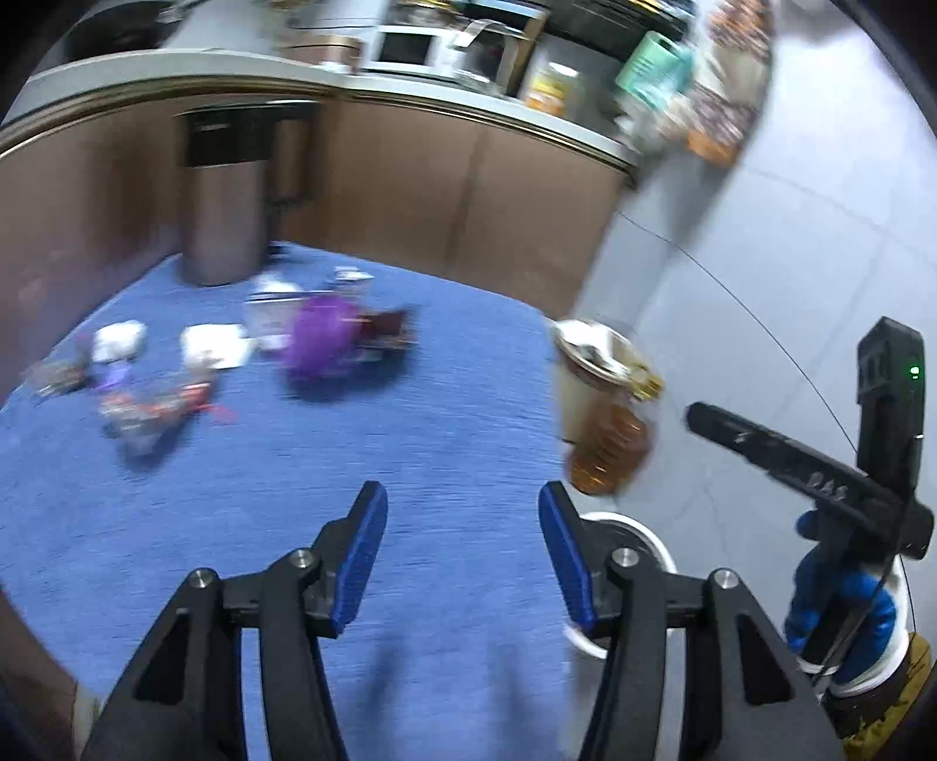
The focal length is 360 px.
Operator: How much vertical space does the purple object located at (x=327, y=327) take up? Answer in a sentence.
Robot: The purple object located at (x=327, y=327) stands 2.7 inches high.
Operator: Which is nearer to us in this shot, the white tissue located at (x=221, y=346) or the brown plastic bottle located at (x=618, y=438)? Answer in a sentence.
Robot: Between the white tissue located at (x=221, y=346) and the brown plastic bottle located at (x=618, y=438), the lens is nearest to the white tissue.
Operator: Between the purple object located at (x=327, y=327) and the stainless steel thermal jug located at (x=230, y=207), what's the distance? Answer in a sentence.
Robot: A string stretched from the purple object located at (x=327, y=327) to the stainless steel thermal jug located at (x=230, y=207) would measure 10.0 inches.
